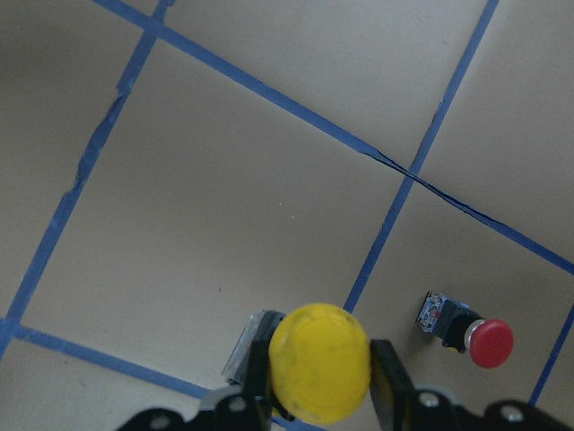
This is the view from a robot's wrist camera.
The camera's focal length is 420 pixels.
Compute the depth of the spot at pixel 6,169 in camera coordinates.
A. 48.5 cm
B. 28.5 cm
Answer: B
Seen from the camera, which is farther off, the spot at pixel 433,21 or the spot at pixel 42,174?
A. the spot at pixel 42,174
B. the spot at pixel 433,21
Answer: B
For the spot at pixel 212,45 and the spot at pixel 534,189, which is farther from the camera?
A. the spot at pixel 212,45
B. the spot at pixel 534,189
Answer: B
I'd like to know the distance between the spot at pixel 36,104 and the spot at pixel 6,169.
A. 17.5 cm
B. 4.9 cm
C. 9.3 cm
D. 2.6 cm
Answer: B
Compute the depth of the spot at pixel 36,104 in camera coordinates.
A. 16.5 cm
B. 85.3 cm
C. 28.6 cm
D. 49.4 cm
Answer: C
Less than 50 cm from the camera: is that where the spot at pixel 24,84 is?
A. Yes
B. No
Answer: A
